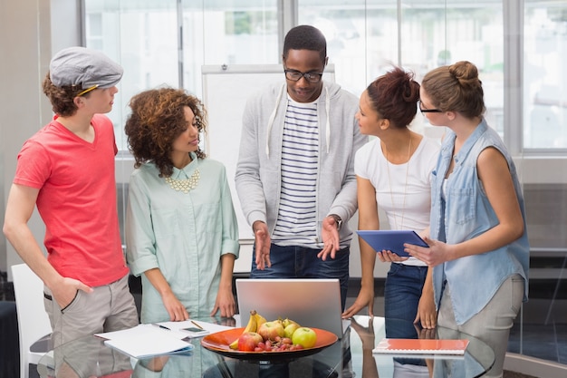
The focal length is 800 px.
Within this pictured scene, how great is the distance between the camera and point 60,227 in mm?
2613

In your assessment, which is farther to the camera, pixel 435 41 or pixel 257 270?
pixel 435 41

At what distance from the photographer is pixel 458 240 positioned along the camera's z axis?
2.49 m

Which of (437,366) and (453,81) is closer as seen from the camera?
(437,366)

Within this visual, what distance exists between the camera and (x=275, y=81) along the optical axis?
17.1 ft

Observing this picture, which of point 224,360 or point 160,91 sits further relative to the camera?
point 160,91

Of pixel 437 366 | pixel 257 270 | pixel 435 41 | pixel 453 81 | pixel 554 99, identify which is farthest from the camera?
pixel 435 41

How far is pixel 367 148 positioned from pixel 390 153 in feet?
0.33

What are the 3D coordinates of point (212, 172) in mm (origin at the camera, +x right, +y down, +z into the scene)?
(-260, -60, 2928)

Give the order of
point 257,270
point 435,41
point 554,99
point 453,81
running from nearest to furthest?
point 453,81 → point 257,270 → point 554,99 → point 435,41

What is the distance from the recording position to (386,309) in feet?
9.34

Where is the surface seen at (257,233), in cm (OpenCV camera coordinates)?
(-9, 16, 291)

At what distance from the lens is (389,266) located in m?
5.85

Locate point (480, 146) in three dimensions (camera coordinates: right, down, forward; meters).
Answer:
(0.60, -0.13, 2.43)

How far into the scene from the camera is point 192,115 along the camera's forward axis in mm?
2902

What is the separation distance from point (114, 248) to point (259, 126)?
0.75 m

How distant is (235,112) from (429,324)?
2.97m

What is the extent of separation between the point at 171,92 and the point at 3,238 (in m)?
3.89

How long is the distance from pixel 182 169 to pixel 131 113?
284 mm

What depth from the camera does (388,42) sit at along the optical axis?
593 cm

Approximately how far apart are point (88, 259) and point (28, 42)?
394cm

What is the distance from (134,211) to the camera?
283cm

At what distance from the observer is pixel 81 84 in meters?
2.64
